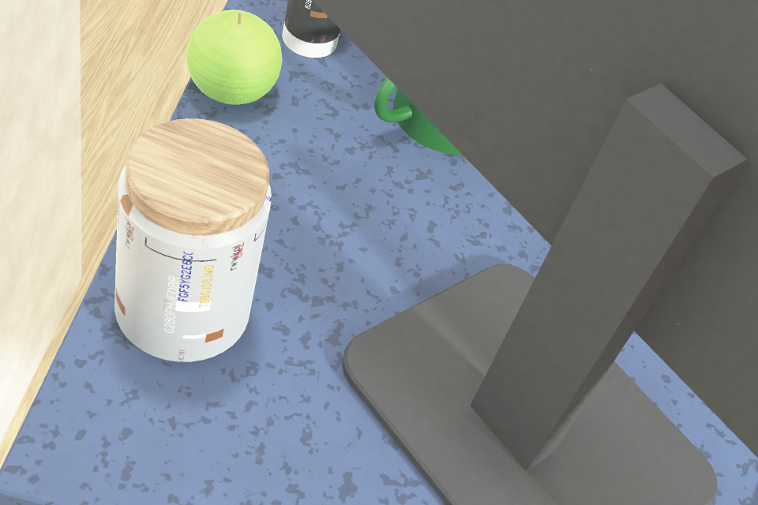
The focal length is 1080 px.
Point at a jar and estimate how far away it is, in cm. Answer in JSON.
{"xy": [189, 237], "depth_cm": 59.5}
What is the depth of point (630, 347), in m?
0.772
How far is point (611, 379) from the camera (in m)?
0.737
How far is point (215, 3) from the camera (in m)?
2.147
